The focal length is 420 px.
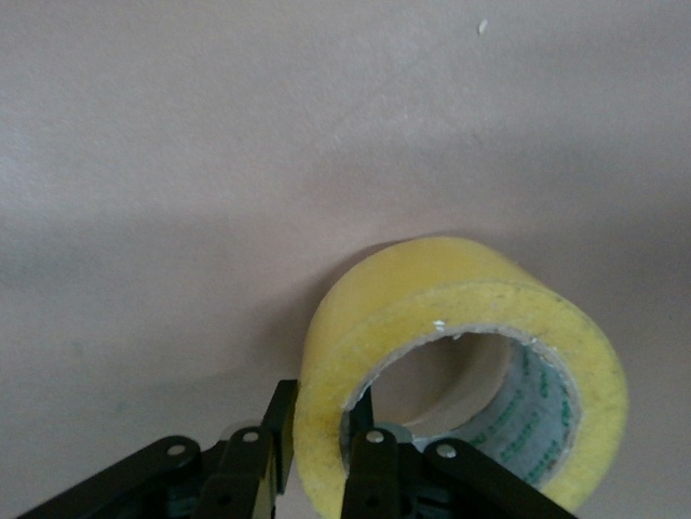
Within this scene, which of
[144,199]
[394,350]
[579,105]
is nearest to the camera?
[394,350]

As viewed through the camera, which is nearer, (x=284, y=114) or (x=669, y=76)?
(x=284, y=114)

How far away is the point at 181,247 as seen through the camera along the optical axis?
16.3 centimetres

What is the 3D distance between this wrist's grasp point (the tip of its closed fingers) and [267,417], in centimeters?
3.7

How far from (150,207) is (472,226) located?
132 millimetres

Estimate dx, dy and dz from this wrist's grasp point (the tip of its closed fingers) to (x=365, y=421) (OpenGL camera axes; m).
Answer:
(0.016, 0.013, 0.033)

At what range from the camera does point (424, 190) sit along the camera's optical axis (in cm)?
17.6

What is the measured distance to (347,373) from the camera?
0.419 ft

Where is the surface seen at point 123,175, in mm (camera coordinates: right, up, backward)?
(-84, 33, -154)

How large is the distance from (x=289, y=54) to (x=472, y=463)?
0.15 meters

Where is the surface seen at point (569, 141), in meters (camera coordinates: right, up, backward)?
(0.096, 0.054, -0.181)

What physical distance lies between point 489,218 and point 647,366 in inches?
4.84

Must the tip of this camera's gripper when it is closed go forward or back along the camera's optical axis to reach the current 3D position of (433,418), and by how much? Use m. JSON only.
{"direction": "forward", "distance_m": 0.026}

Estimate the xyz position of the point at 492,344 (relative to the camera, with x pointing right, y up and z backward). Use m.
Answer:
(0.062, -0.035, -0.180)

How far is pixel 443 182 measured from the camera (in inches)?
6.94

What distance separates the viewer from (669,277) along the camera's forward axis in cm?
20.6

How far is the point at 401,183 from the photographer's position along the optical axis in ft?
0.57

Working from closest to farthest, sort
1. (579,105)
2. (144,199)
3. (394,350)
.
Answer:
(394,350) < (144,199) < (579,105)

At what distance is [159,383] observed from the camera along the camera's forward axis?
0.568 ft

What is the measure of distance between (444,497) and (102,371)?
14.0cm

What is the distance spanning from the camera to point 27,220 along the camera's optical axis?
151 mm

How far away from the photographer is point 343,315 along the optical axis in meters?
0.14

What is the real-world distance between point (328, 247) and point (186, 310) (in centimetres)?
6.3

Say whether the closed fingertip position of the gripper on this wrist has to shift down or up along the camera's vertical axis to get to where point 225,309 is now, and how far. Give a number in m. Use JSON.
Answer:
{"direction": "up", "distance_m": 0.044}

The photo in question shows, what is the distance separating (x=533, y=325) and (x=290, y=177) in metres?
0.10

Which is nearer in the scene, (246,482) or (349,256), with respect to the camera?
(246,482)

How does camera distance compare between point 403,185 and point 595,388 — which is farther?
point 403,185
